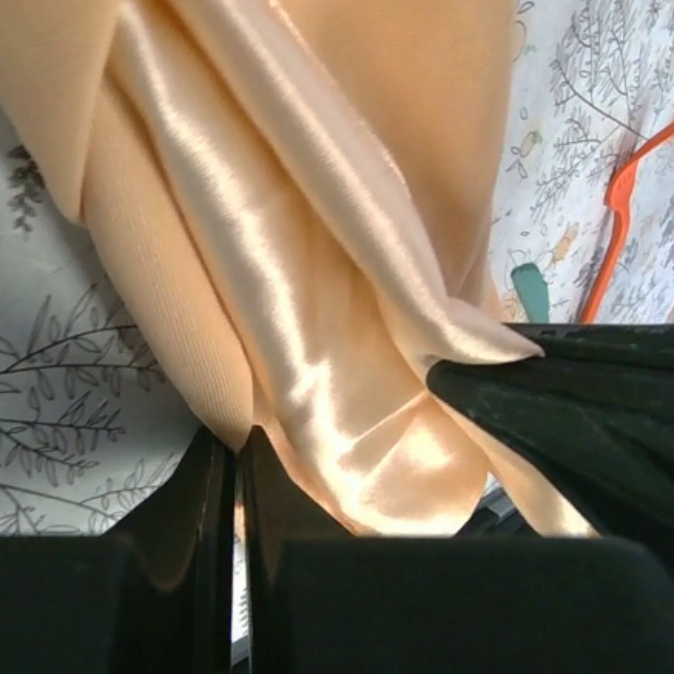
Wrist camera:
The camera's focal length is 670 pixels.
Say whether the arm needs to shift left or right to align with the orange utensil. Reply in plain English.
Right, no doubt.
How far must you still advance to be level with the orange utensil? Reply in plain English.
16.0cm ahead.
